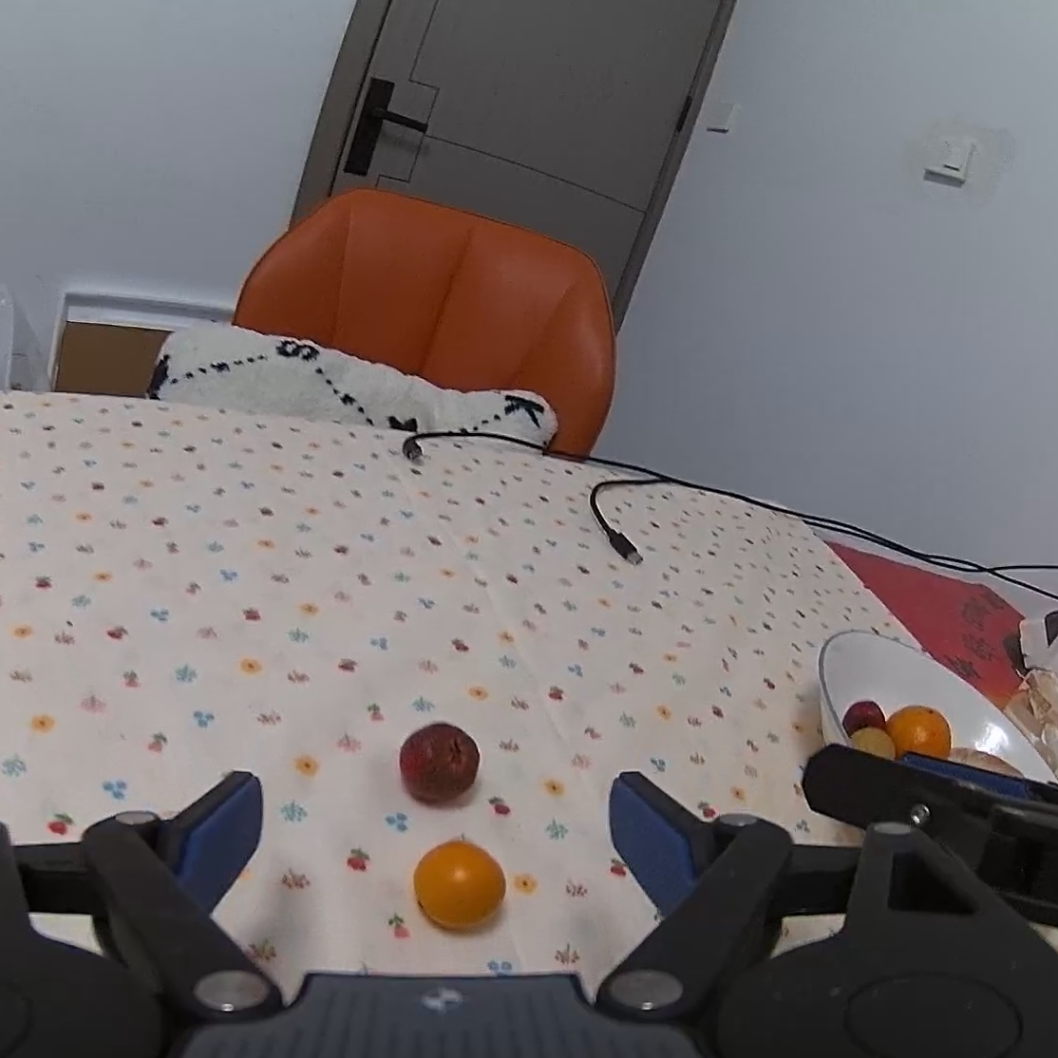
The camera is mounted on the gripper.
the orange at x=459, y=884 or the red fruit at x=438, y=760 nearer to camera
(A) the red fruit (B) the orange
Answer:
B
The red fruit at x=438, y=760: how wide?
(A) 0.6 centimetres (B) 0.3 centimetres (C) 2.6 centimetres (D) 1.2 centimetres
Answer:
C
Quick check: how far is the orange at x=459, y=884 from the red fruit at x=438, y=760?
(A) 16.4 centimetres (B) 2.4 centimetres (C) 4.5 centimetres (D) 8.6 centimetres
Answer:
C
